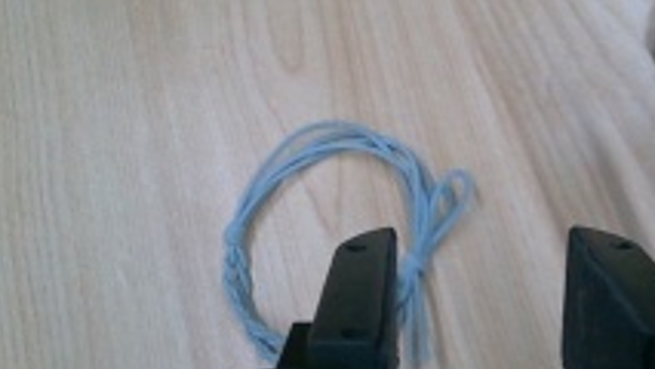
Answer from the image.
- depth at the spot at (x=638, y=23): 17.3cm
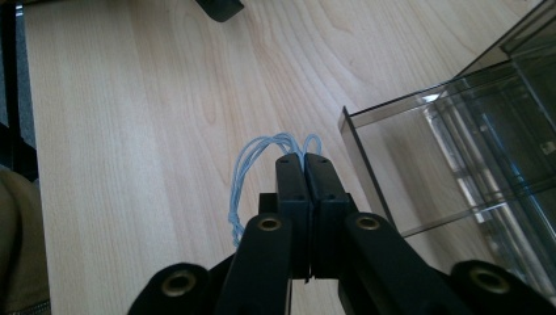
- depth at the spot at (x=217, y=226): 19.4cm
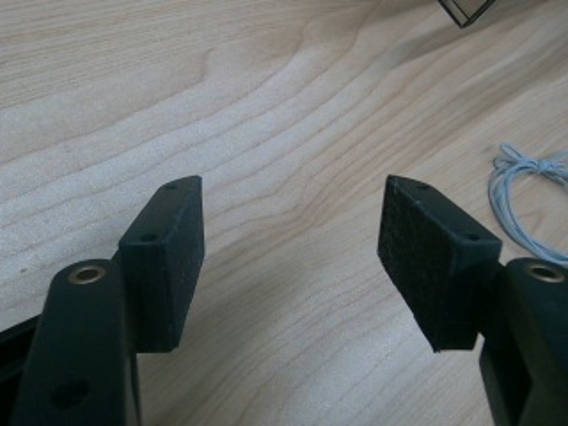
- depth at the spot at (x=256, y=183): 13.9cm
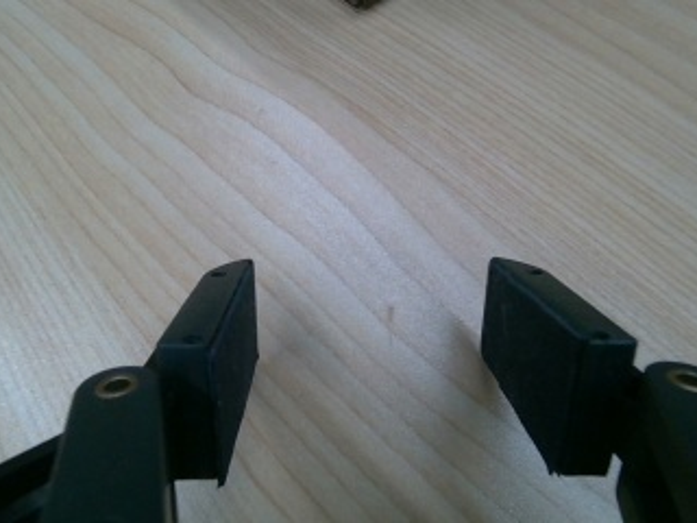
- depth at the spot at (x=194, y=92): 14.8cm
